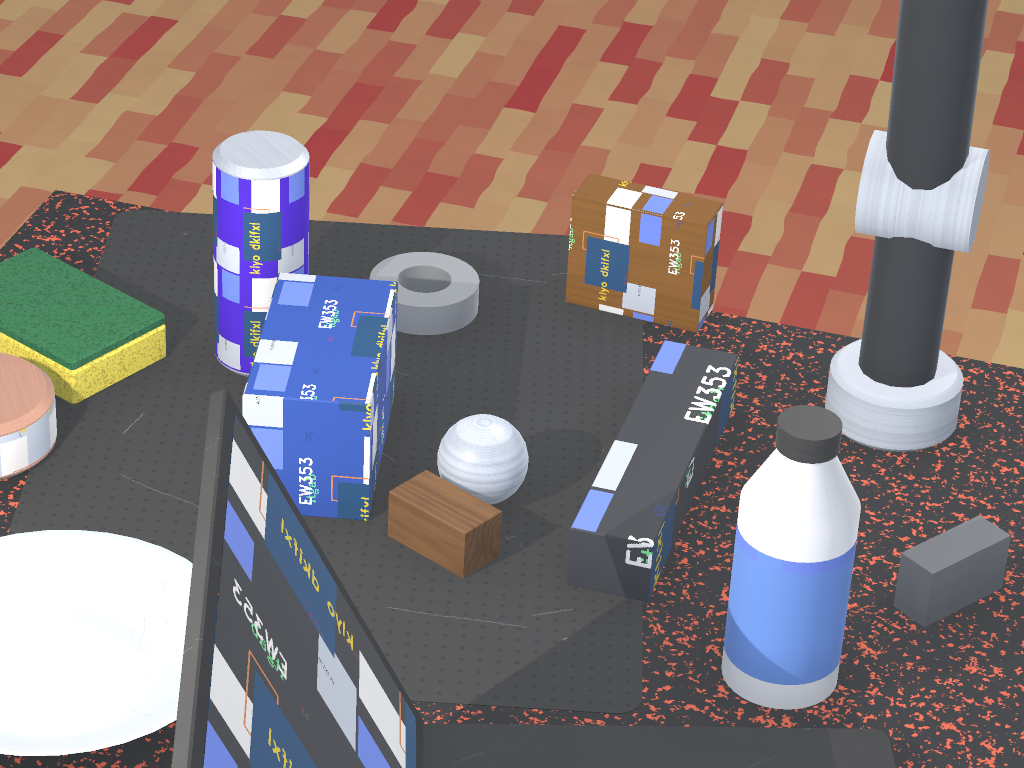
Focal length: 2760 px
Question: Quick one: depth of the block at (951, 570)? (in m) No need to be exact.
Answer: 1.4 metres

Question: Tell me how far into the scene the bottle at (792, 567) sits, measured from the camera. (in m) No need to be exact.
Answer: 1.3 metres

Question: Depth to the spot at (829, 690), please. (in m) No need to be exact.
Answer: 1.3 metres

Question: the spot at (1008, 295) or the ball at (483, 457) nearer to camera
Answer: The ball at (483, 457)

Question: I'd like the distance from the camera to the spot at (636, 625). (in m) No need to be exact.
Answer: 1.4 metres

